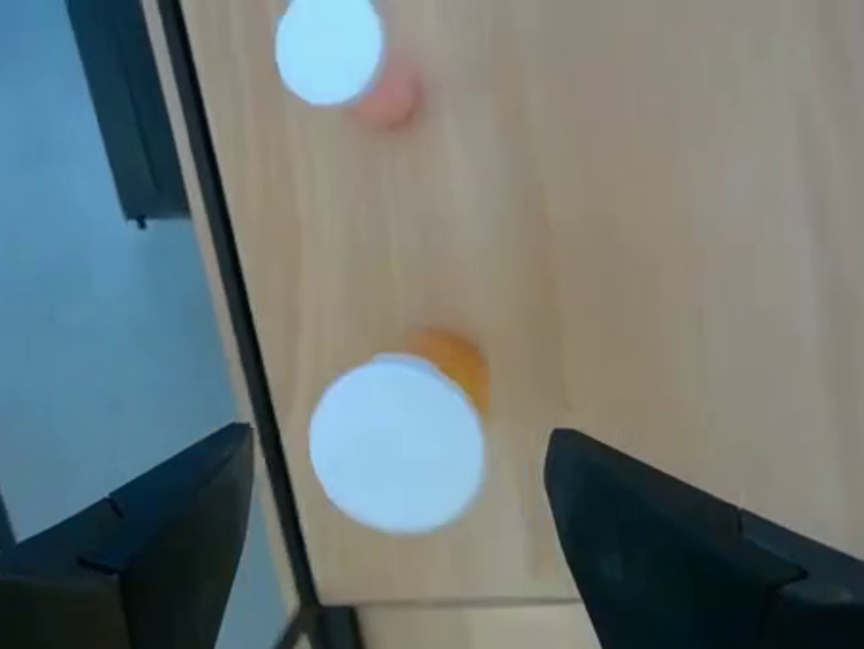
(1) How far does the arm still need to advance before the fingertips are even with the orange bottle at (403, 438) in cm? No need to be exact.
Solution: 4
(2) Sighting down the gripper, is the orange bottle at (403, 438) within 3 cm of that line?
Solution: Yes.
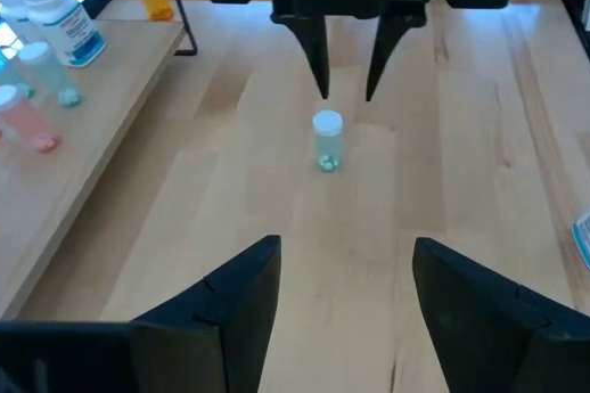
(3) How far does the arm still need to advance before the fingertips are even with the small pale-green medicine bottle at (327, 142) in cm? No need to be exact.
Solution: 24
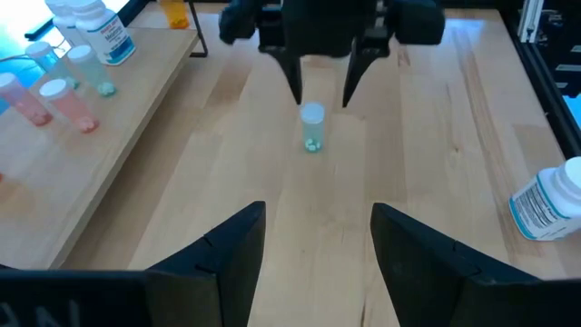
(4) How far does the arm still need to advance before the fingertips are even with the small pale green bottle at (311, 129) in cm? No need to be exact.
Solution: 23
